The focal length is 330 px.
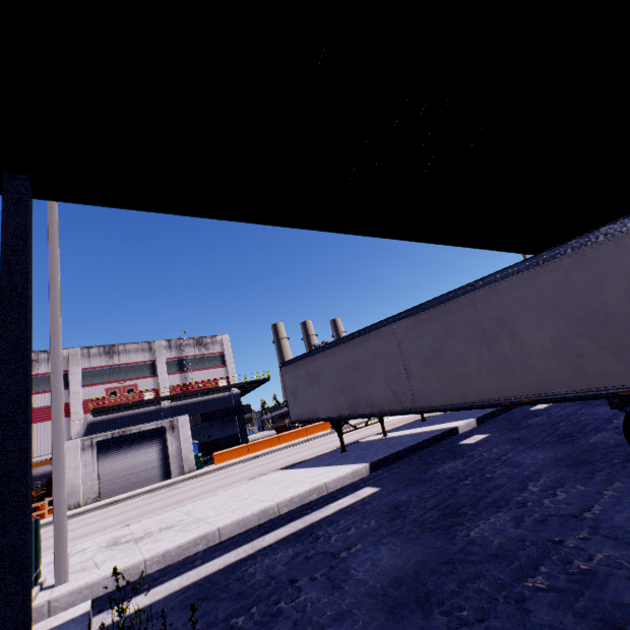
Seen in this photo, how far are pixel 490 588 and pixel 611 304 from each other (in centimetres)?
489

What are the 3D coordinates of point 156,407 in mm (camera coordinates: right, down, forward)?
(-17402, 10307, 36032)

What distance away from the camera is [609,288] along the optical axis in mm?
5528

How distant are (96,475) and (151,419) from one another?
10.3 meters

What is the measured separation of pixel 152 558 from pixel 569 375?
814 cm

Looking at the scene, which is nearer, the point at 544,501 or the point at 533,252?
the point at 544,501

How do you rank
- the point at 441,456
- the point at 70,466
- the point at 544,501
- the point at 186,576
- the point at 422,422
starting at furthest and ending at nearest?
1. the point at 70,466
2. the point at 422,422
3. the point at 441,456
4. the point at 186,576
5. the point at 544,501

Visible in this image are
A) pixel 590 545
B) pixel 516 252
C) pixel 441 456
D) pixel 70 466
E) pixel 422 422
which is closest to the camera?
pixel 590 545

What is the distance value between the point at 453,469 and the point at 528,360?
3253mm

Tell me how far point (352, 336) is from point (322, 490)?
16.6 ft

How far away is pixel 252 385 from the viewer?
42.2m

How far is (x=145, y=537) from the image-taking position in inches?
284

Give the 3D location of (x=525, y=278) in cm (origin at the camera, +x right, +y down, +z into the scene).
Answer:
(431, -73, 660)

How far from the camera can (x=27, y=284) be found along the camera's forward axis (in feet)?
12.6

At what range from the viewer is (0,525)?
9.88 ft

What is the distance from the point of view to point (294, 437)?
1338 inches

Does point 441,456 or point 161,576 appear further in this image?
point 441,456

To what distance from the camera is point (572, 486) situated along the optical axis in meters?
5.47

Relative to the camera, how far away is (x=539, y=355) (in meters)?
6.47

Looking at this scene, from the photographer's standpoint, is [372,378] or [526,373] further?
[372,378]

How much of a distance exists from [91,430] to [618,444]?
1546 inches

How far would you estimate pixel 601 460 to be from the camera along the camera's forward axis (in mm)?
6243

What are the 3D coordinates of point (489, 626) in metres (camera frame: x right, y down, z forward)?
(1.64, 2.93, 3.04)
